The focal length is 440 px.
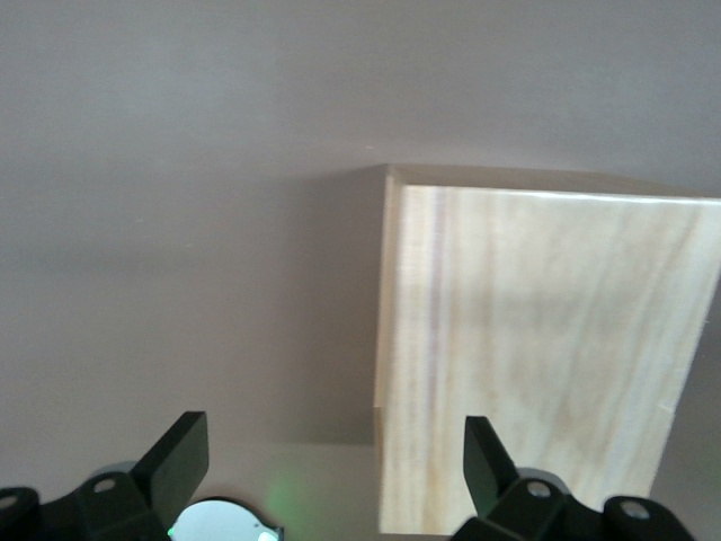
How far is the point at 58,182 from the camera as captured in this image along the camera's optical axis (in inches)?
20.96

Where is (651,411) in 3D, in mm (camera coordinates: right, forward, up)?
(258, 388, -123)

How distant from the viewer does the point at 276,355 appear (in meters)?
0.61

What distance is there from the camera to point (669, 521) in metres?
0.09

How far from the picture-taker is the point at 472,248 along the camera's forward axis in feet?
1.11

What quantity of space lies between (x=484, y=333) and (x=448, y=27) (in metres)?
0.34

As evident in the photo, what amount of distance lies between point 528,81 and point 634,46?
0.12 metres

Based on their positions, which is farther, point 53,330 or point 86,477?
point 86,477

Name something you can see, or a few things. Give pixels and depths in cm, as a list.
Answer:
- box (541,361): 37.2 cm

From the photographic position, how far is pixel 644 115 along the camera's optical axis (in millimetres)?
511

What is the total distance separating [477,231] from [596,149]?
29.5cm

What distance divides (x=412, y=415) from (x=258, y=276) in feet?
0.94

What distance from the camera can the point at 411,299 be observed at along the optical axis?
1.157ft

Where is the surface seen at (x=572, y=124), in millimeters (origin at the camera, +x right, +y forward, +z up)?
(248, 514, 179)

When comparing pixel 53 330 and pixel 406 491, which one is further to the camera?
pixel 53 330

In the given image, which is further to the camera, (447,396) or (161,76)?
(161,76)

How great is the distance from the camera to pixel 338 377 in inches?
24.35

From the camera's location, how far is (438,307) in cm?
35.5
